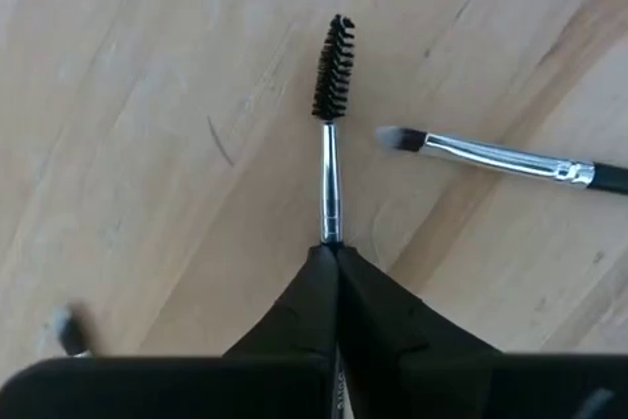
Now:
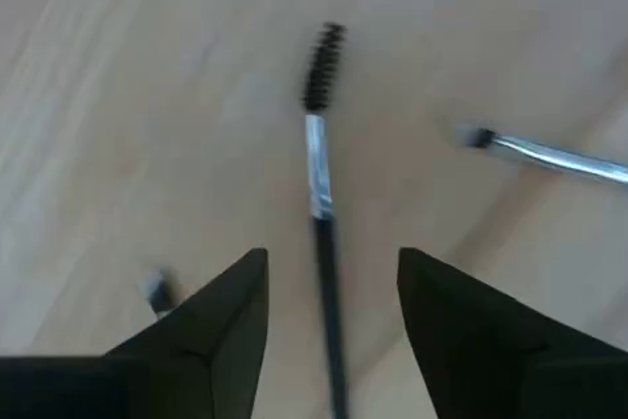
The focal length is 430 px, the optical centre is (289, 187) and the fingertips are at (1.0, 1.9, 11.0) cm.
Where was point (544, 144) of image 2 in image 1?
[479, 143]
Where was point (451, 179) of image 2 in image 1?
[382, 186]
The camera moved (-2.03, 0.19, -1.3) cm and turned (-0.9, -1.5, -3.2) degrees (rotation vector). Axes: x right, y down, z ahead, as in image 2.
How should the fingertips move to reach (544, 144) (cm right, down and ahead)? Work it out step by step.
In image 1: (479, 143)
Lens distortion: small
Corrected for the turn = (479, 143) rotated by (0.9, 1.5, 3.2) degrees = (495, 147)
Shift in x = 495 − 544 = -49 px
Pixels from centre = 495 − 289 = 206 px
Depth = (focal length × move right − pixels from centre × move ahead) ÷ shift = (430 × (-2.03) − 206 × (-1.3)) ÷ (-49) = (-872.9 − (-267.8)) ÷ (-49) = -605.1 ÷ (-49) = 12.3 cm
Right of the camera = (x − centre x) × depth ÷ focal length = (544 − 289) × 12.3 ÷ 430 = 7.3 cm
Down from the camera = (y − centre y) × depth ÷ focal length = (144 − 187) × 12.3 ÷ 430 = -1.2 cm
Offset = (right, down, depth) − fingertips = (7.3, -1.2, 12.3) − (1.0, 1.9, 11.0) = (6.3, -3.1, 1.3) cm
Is that point where the fingertips would close? no
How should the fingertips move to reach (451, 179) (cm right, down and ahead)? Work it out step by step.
In image 1: (382, 186)
Lens distortion: small
Corrected for the turn = (382, 186) rotated by (0.9, 1.5, 3.2) degrees = (394, 185)
Shift in x = 394 − 451 = -57 px
Pixels from centre = 394 − 289 = 105 px
Depth = (focal length × move right − pixels from centre × move ahead) ÷ shift = (430 × (-2.03) − 105 × (-1.3)) ÷ (-57) = (-872.9 − (-136.5)) ÷ (-57) = -736.4 ÷ (-57) = 12.9 cm
Right of the camera = (x − centre x) × depth ÷ focal length = (451 − 289) × 12.9 ÷ 430 = 4.9 cm
Down from the camera = (y − centre y) × depth ÷ focal length = (179 − 187) × 12.9 ÷ 430 = -0.2 cm
Offset = (right, down, depth) − fingertips = (4.9, -0.2, 12.9) − (1.0, 1.9, 11.0) = (3.9, -2.1, 1.9) cm
Is that point where the fingertips would close? no
